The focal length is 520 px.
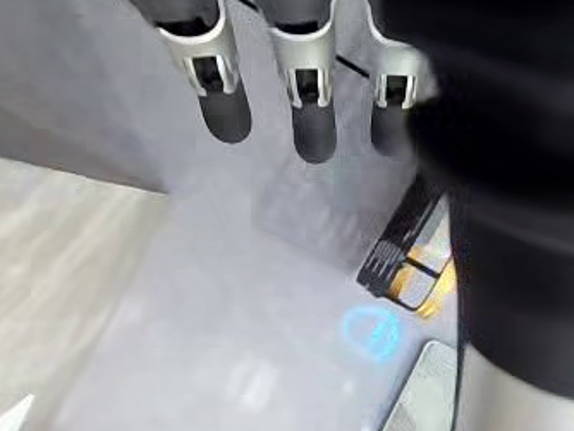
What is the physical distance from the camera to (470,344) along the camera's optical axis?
11.9cm

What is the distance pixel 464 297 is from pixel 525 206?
56 mm

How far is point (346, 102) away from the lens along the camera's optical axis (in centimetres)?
53.4

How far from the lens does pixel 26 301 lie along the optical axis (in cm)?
30.0

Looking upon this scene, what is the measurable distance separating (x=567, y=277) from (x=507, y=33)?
1.83 inches

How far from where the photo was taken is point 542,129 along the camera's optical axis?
0.202 feet

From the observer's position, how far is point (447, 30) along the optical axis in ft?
0.209

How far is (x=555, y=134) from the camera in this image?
61mm

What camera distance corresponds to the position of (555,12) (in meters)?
0.052

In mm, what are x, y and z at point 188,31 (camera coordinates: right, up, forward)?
(-24, 46, 138)

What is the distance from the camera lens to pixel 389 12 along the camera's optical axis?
76 millimetres

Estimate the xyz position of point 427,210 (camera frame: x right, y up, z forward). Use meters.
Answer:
(0.118, 0.004, 0.424)

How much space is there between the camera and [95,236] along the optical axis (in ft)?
1.168

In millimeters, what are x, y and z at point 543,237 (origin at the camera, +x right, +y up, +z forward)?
(35, -3, 67)
